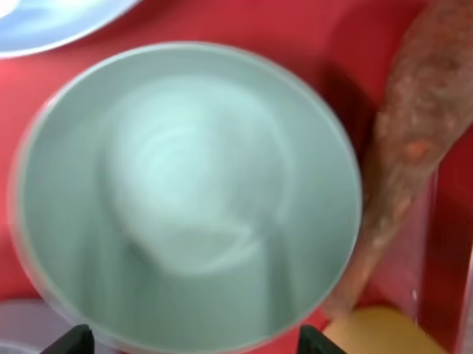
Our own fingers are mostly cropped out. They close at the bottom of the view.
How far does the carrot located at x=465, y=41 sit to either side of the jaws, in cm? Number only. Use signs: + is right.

8.6

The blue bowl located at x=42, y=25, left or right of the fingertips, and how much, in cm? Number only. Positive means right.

-5.9

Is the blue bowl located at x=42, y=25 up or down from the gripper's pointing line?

up

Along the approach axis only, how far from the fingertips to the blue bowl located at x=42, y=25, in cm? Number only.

8.9

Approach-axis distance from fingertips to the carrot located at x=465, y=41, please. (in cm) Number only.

5.9

